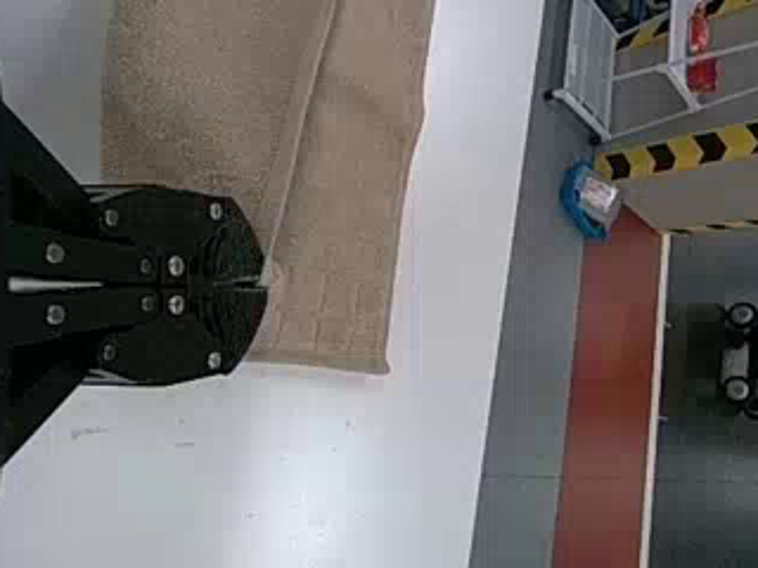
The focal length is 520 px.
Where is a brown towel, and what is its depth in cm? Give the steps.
Location: (266, 88)
Opposite edges: (105, 160), (403, 187)
Span in the image = √((403 − 105)² + (187 − 160)²) = 299 px
True span ≈ 20.4 cm
Depth = focal length × true span ÷ span in the image = 520 × 20.4 ÷ 299 = 35.5 cm
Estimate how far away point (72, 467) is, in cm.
25.2
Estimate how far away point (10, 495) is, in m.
0.236
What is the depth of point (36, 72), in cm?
25.3
